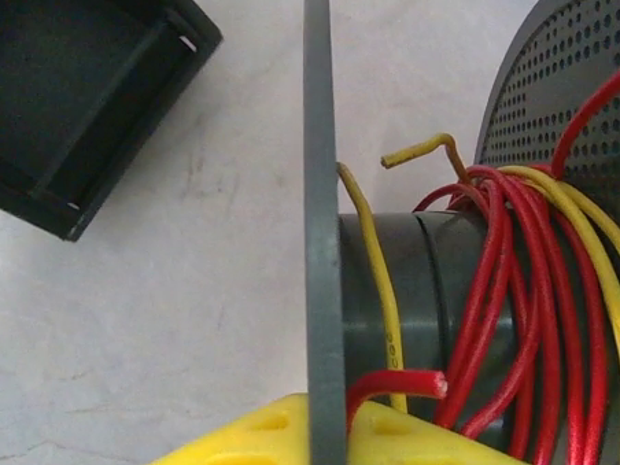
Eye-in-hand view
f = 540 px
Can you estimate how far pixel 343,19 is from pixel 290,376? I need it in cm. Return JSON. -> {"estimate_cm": 18.5}
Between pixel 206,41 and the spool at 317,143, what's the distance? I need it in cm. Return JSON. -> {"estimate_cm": 20.9}
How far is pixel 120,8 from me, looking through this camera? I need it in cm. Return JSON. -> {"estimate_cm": 28.3}
